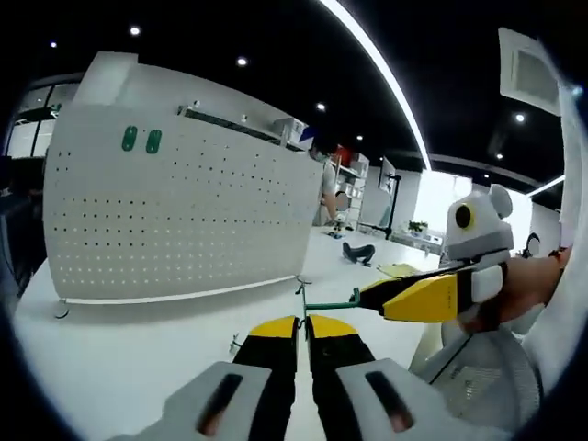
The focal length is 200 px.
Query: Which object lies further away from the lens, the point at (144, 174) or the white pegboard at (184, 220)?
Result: white pegboard at (184, 220)
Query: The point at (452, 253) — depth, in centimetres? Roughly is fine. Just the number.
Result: 16
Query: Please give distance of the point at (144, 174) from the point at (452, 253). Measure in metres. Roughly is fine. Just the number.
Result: 0.46
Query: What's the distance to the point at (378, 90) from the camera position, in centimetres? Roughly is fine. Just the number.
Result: 243
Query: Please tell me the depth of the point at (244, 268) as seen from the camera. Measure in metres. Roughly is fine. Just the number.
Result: 0.47
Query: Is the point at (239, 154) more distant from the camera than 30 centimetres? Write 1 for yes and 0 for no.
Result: 1
